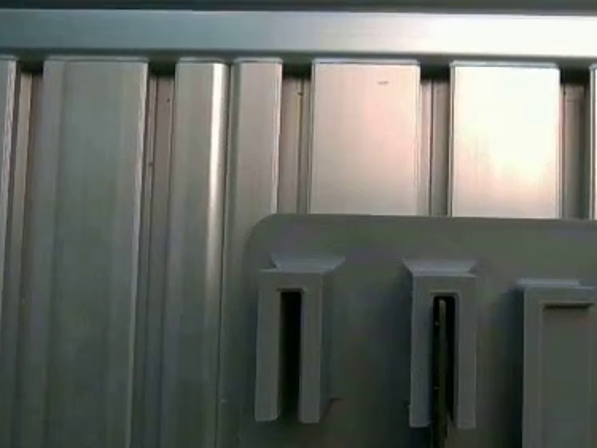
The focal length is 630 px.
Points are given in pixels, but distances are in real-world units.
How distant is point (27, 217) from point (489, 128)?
13.3 centimetres

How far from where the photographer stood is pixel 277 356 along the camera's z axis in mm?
151

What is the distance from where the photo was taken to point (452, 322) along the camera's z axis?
0.496 feet

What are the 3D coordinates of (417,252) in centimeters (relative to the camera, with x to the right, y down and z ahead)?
(3.2, 0.8, 16.8)

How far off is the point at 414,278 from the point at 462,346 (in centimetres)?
2.0

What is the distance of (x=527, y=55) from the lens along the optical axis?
0.561 feet

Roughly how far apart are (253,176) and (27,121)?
68 mm

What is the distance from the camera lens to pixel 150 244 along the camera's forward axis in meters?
0.184

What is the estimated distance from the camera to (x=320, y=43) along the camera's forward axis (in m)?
0.178

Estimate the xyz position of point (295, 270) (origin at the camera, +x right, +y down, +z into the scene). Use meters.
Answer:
(0.000, 0.011, 0.160)

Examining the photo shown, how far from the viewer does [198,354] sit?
0.181 metres

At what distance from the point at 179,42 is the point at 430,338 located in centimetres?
10.8

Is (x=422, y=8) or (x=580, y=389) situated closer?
(x=580, y=389)

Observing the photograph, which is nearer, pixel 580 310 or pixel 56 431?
pixel 580 310

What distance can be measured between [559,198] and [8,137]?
0.517 ft

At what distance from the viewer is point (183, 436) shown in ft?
0.592

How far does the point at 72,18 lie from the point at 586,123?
0.150 metres

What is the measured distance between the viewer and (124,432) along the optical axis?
0.183m

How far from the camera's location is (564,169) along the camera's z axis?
0.557 feet

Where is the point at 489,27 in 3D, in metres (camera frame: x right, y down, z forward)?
(0.054, -0.055, 0.172)
